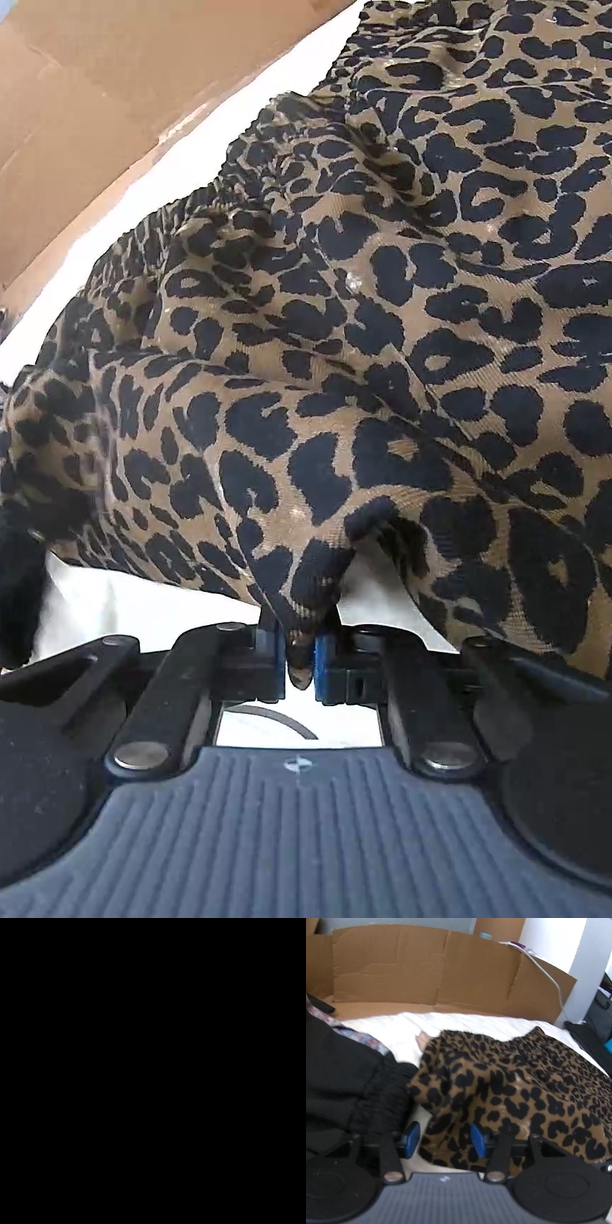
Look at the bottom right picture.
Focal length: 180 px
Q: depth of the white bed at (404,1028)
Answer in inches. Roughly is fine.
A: Roughly 12 in.
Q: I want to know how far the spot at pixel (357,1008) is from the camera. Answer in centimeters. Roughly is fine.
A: Somewhere near 35 cm.
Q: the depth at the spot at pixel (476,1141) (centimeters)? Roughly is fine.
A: Somewhere near 11 cm.
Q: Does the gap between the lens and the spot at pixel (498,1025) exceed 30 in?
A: No.
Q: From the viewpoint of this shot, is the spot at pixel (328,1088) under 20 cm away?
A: Yes.
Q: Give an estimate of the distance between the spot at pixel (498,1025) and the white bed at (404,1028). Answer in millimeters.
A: Around 228 mm, point to point.
